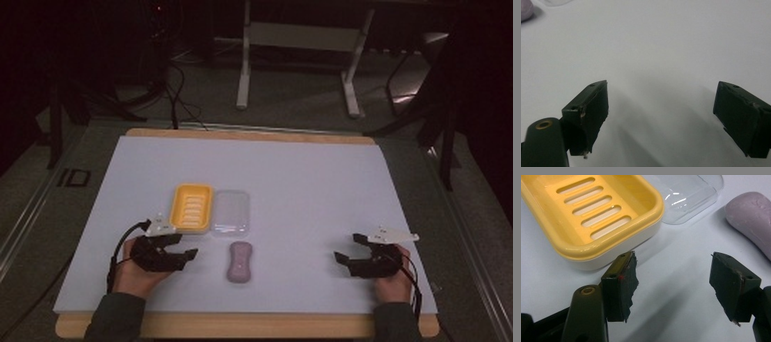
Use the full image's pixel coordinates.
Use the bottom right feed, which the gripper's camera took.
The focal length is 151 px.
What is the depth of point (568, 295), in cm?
12.0
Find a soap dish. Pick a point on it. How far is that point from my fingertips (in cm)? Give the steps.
Where the fingertips would meet: at (672, 268), depth ≈ 11.4 cm
Soap dish: at (591, 213), depth ≈ 14.7 cm
Forward = object depth - fingertip depth = 14.7 - 11.4 = 3.3 cm
Right of the fingertips ≈ -7.7 cm
Down from the fingertips ≈ -5.1 cm
Distance = √(forward² + right² + down²) = √(3.3² + (-7.7)² + (-5.1)²) = 9.8 cm
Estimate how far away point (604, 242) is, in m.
0.105
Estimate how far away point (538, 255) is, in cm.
13.1
